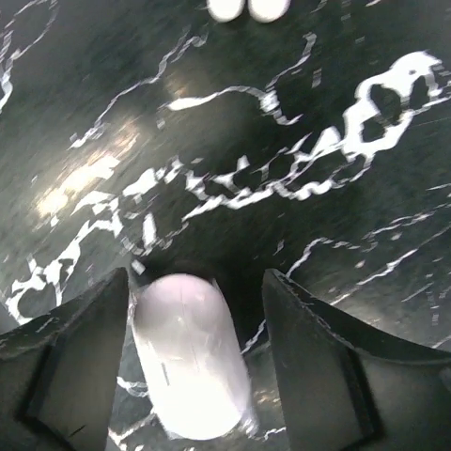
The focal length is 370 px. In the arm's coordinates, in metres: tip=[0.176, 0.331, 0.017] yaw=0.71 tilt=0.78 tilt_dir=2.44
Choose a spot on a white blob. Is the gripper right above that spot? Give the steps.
White blob: pixel (184, 334)
Spot straight below the gripper: (192, 277)
Gap right in the picture ≈ 0.000 m
Gap up in the picture ≈ -0.017 m
Picture right, in the arm's axes = (cos(yaw), sin(yaw)) = (cos(0.71), sin(0.71)) = (0.758, 0.652)
Picture up, in the arm's axes = (-sin(yaw), cos(yaw)) = (-0.652, 0.758)
Move = gap right × picture right + gap up × picture up = 0.000 × (0.758, 0.652) + (-0.017) × (-0.652, 0.758) = (0.011, -0.013) m
Target = tip + move = (0.176, 0.331) + (0.011, -0.013) = (0.187, 0.318) m
Distance to move = √(0.011² + (-0.013)²) = 0.017 m
Lined up (within 0.02 m)? 0.017 < 0.02, so yes
